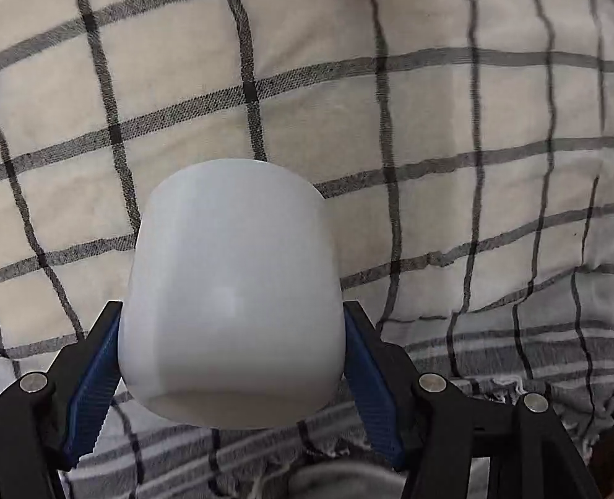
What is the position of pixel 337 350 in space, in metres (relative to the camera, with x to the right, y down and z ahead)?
(0.008, 0.026, 0.095)

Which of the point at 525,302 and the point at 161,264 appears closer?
the point at 161,264

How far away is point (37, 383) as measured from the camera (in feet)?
0.206

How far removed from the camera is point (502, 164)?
7.33 inches

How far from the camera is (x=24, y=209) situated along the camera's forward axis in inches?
5.72

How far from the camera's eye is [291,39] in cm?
13.9

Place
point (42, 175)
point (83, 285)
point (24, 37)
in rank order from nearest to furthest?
point (24, 37), point (42, 175), point (83, 285)

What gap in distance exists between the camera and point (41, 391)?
61mm

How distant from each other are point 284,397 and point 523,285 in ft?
0.691

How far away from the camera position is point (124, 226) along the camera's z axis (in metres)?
0.160

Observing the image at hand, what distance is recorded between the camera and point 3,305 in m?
0.165

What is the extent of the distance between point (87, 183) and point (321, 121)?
0.108 meters

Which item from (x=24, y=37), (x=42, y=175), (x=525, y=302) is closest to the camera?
(x=24, y=37)

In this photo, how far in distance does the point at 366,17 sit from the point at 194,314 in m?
0.137

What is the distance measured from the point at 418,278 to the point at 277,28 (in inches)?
5.73

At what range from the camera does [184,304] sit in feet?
0.271

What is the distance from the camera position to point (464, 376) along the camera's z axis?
0.257 meters

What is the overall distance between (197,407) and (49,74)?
14.4 centimetres

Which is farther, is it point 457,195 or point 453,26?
point 457,195

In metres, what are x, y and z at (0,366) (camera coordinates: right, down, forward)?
(-0.190, 0.083, 0.178)

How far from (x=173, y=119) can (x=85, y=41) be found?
52 millimetres

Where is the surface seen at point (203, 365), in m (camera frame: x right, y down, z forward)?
(-0.022, 0.027, 0.082)

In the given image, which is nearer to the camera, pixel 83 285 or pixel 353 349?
pixel 353 349
